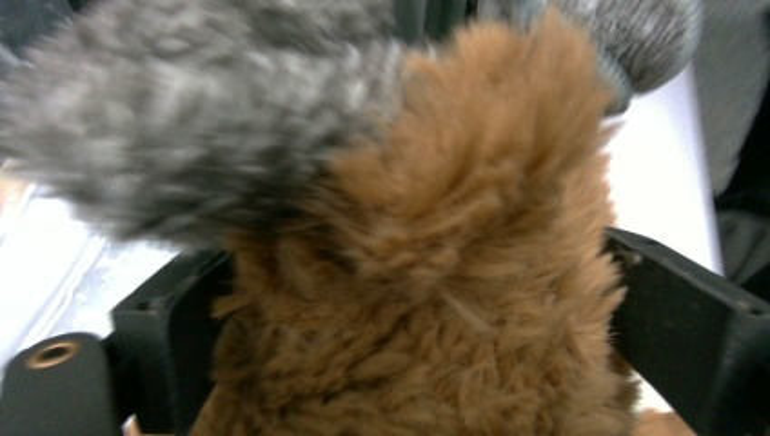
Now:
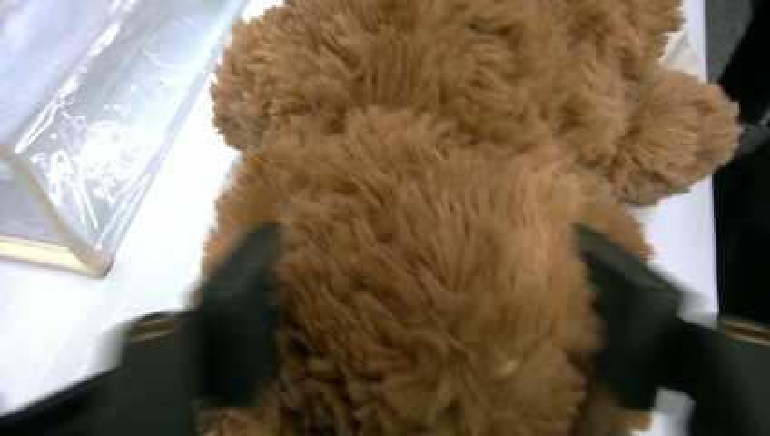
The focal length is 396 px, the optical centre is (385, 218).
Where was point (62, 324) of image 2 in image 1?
out of view
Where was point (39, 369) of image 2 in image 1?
out of view
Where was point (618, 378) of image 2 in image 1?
on the gripper
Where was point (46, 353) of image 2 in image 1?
out of view
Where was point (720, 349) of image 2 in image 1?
on the gripper
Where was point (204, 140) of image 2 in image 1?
hidden
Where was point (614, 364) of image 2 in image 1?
on the gripper
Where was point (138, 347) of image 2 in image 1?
on the gripper
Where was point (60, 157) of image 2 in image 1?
hidden
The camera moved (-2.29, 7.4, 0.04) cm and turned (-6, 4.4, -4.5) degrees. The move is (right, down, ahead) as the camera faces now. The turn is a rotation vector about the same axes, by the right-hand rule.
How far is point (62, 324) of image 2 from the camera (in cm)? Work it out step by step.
Match in image 1: out of view, so can't triangulate
Depth ≈ 20.1 cm
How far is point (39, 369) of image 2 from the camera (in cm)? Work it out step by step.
Match in image 1: out of view, so can't triangulate
Depth ≈ 19.3 cm
